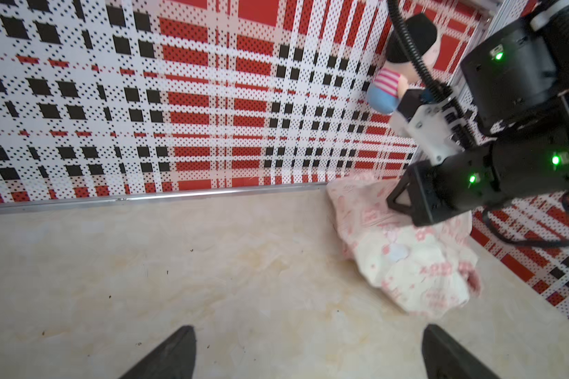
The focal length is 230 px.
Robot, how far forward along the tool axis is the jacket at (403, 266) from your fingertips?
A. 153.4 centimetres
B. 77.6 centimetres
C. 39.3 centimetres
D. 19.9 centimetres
D
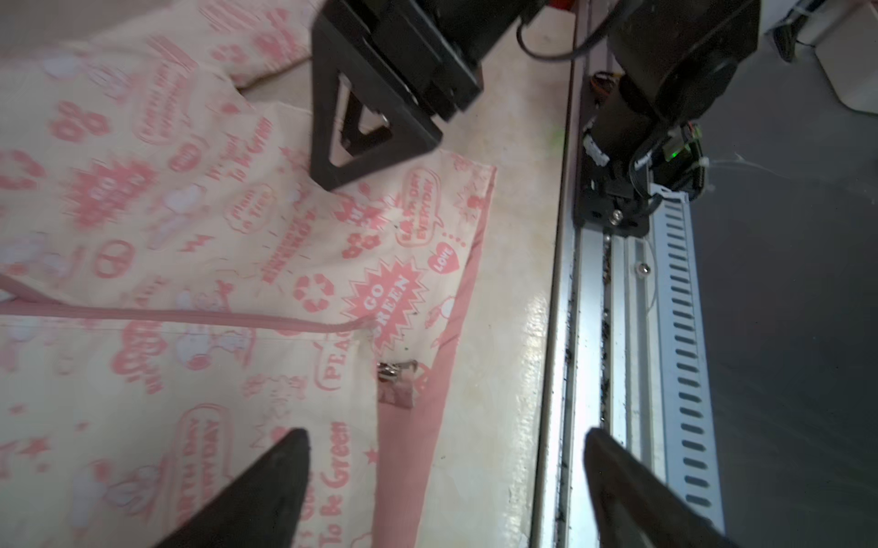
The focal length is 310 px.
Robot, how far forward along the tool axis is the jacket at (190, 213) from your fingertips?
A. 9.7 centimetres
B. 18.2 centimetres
B
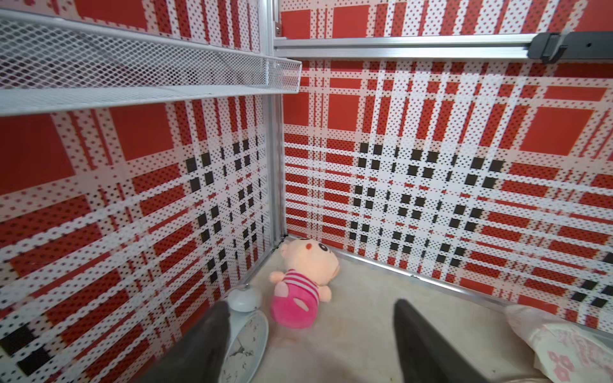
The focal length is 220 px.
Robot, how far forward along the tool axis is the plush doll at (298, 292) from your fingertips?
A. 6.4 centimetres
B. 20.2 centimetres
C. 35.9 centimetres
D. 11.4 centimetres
B
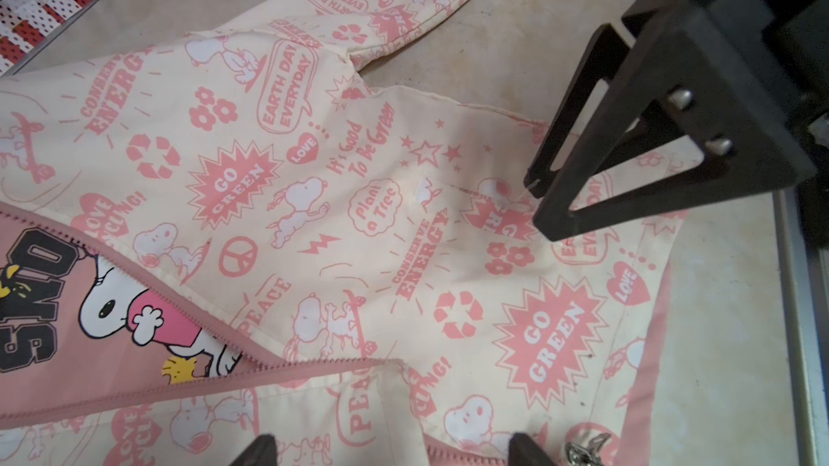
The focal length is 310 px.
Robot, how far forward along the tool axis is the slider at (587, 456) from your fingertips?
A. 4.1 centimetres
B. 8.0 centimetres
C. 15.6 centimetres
A
